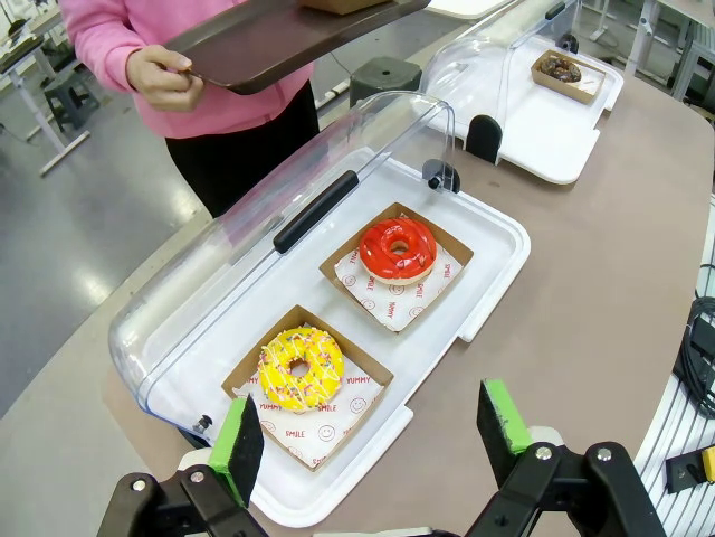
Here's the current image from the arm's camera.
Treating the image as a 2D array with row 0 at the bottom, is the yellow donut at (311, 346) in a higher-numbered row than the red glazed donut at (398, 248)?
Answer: no
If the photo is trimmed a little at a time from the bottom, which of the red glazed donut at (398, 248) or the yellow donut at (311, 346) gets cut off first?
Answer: the yellow donut
